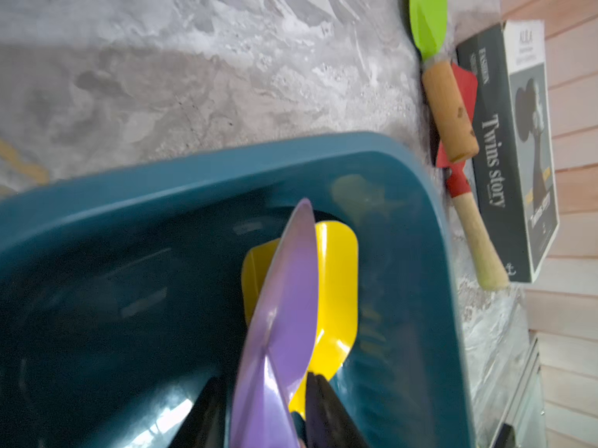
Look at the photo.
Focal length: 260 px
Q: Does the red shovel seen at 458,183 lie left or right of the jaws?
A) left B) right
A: B
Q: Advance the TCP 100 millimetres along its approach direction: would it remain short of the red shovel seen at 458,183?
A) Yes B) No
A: A
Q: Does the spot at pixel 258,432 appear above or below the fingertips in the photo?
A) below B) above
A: A
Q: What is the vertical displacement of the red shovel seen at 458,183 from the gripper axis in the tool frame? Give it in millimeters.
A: up by 16 millimetres
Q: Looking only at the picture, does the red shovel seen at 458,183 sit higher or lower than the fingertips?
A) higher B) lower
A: A
